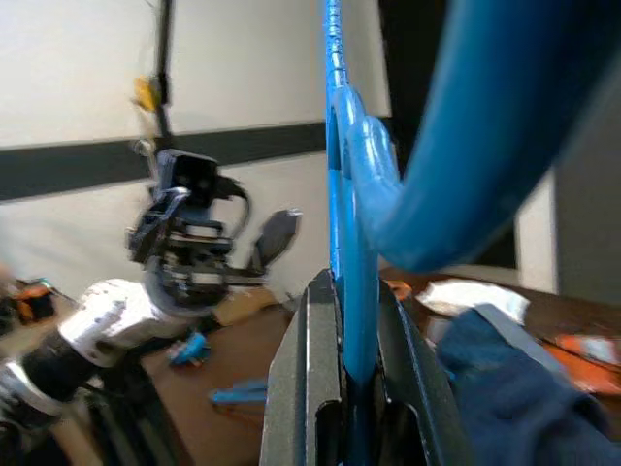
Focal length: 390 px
Of point (83, 311) and point (284, 342), the camera is farther from point (83, 311).
The depth of point (31, 444) minus the depth of point (317, 445) comes out to 28.9 cm.
Point (83, 311) and point (317, 445) sit about 34.2 cm from each other.
The depth at point (32, 410) is 32.4 cm.
